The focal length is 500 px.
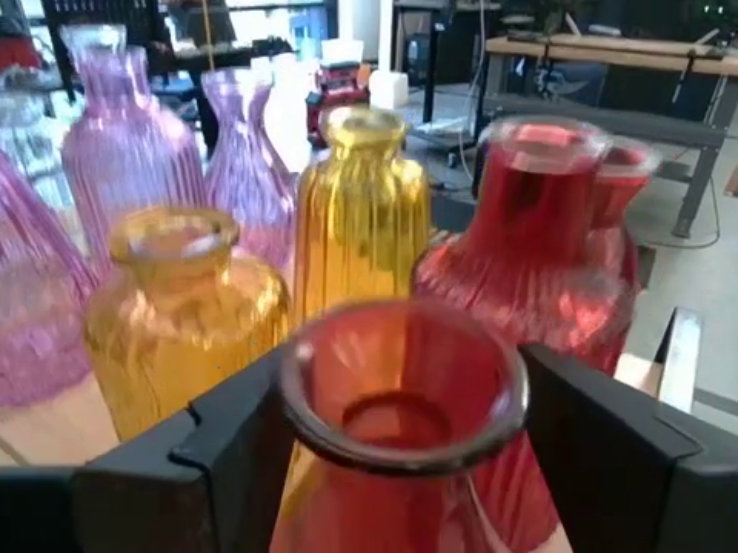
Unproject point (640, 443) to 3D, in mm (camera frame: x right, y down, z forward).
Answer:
(36, 22, 65)

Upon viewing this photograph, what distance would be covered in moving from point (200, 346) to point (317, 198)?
0.08m

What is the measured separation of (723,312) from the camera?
205.8cm

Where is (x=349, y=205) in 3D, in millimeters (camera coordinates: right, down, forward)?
(-7, -27, 189)

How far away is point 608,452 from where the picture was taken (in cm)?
7.3

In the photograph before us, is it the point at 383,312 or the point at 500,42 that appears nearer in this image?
the point at 383,312

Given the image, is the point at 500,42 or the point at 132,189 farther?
the point at 500,42

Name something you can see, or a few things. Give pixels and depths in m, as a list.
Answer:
- red vase (400,423): 0.097 m

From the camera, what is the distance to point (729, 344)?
1885 mm

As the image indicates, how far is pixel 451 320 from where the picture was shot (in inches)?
3.75

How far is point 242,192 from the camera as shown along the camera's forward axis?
0.27 m

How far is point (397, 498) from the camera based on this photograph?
7.7cm

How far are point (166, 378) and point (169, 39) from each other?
2468 mm

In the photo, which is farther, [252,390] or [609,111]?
[609,111]

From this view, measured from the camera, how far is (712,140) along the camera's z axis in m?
2.42

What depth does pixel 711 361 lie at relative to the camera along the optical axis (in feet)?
5.89

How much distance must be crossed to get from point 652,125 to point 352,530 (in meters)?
2.97

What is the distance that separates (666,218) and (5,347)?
10.349 ft
